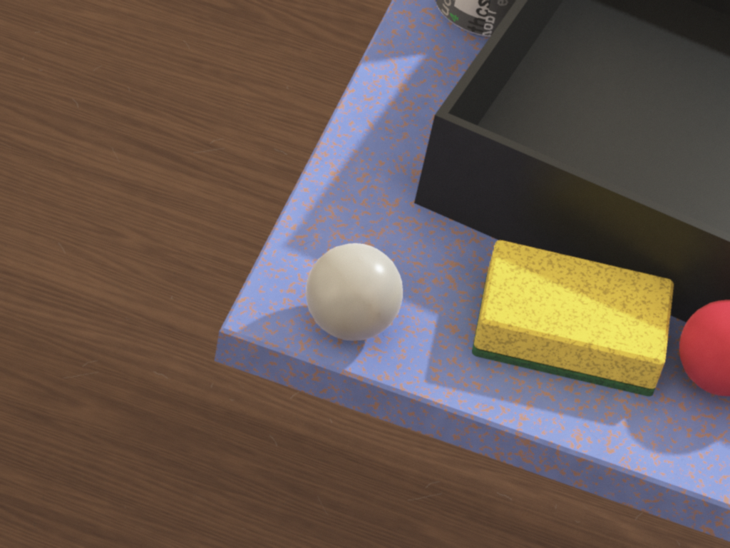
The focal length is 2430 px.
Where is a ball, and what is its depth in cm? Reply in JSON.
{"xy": [353, 292], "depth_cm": 139.0}
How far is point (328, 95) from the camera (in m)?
2.76
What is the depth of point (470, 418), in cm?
140.4
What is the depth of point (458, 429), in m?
1.41
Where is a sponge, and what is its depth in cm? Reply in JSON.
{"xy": [574, 318], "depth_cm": 142.6}
